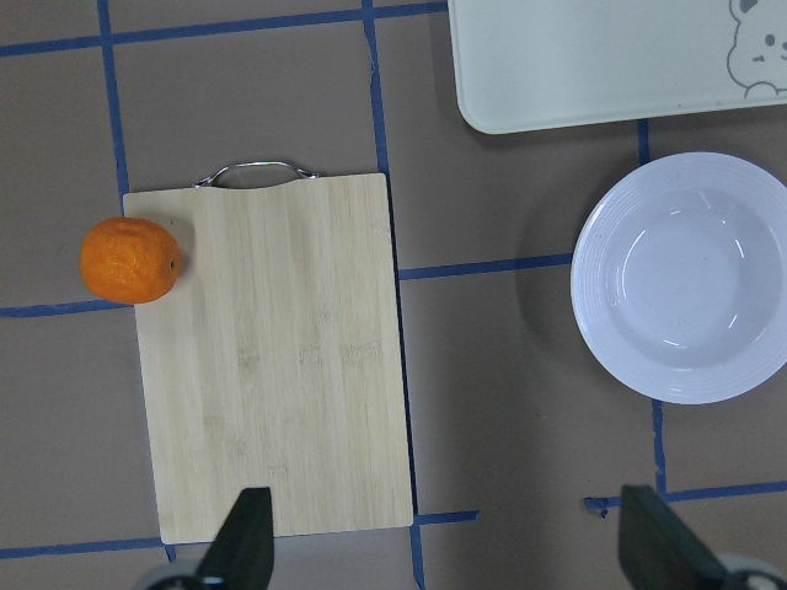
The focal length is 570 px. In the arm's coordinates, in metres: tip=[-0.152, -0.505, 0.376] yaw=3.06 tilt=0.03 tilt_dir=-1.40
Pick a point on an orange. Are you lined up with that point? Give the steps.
Orange: pixel (129, 257)
Where the gripper would land: (413, 328)
Offset right in the image ≈ -0.227 m
Offset up in the image ≈ 0.070 m
Image right, in the arm's axes = (cos(yaw), sin(yaw)) = (cos(3.06), sin(3.06)) = (-0.997, 0.082)
Image up, in the arm's axes = (-sin(yaw), cos(yaw)) = (-0.082, -0.997)
Move = offset right * image right + offset up * image up = -0.227 * (-0.997, 0.082) + 0.070 * (-0.082, -0.997) = (0.221, -0.088) m
New position = tip + move = (-0.152, -0.505) + (0.221, -0.088) = (0.069, -0.593) m
Distance to move = sqrt(0.221^2 + (-0.088)^2) = 0.238 m
Lined up (within 0.02 m)? 0.238 >= 0.02, so no
